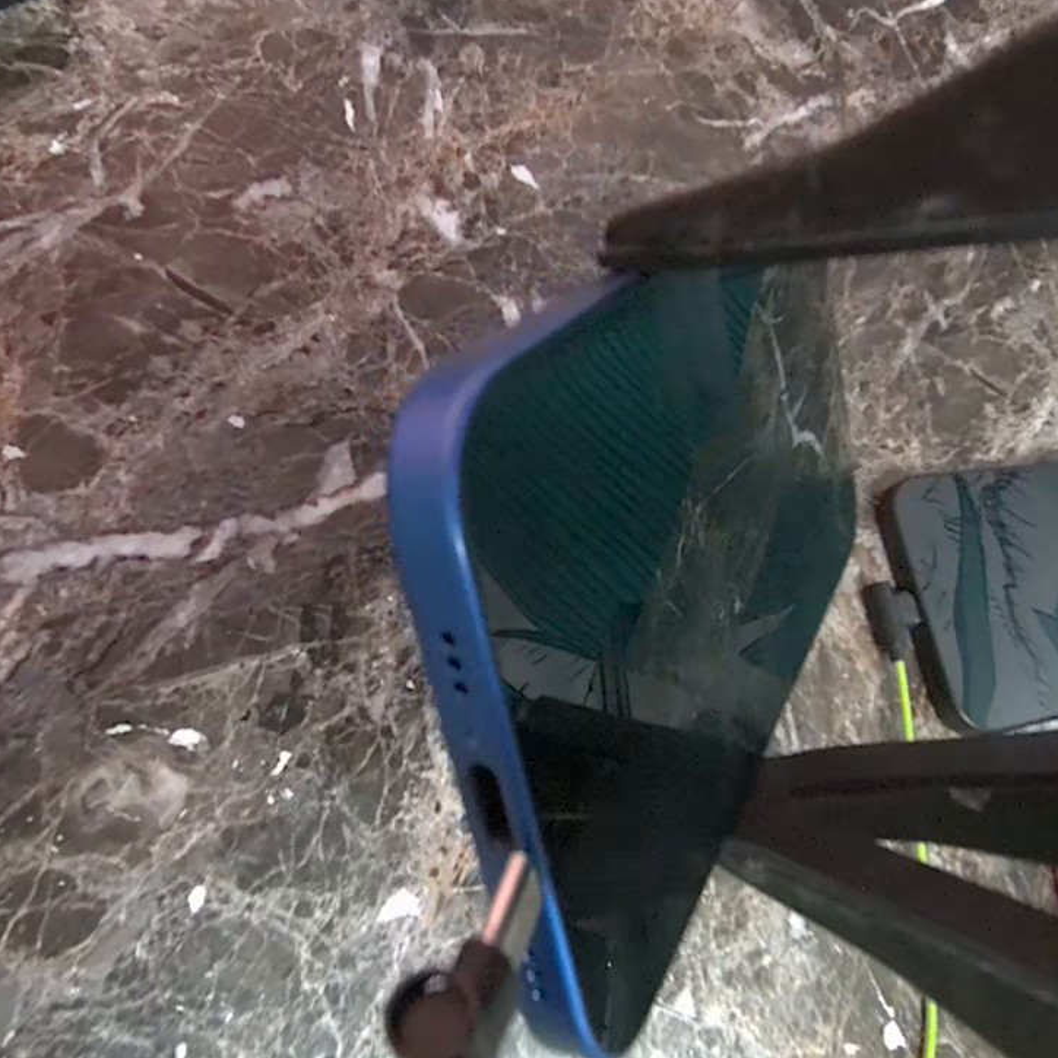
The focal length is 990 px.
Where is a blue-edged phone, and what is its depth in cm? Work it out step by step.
Location: (621, 461)
Opposite edges: (595, 284), (676, 945)
Span in pixels = √((676 − 595)² + (945 − 284)²) = 666 px
Real span ≈ 7.0 cm
Depth = focal length × real span ÷ span in pixels = 990 × 7.0 ÷ 666 = 10.4 cm
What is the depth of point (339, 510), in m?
0.223
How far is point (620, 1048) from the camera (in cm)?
10.2
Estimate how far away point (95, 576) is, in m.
0.200
